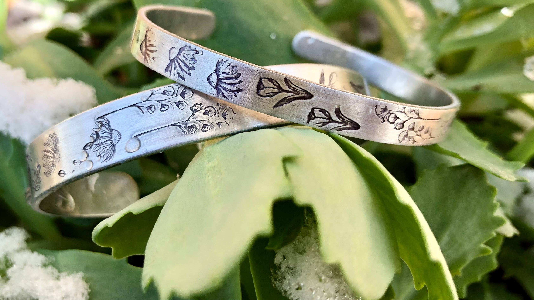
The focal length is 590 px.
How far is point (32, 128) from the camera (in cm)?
12.5
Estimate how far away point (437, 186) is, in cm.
11.7
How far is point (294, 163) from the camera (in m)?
0.087
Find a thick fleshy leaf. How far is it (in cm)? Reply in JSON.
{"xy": [408, 229], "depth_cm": 9.2}
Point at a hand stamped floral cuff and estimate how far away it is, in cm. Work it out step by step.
Pixel: (154, 132)
Edge pixels: (31, 180), (356, 73)
Size in pixels = sqrt((356 - 31)^2 + (180 - 73)^2) = 342 px
Real size ≈ 6.4 cm
Depth = focal length * real size / size in pixels = 590 * 6.4 / 342 = 11.0 cm
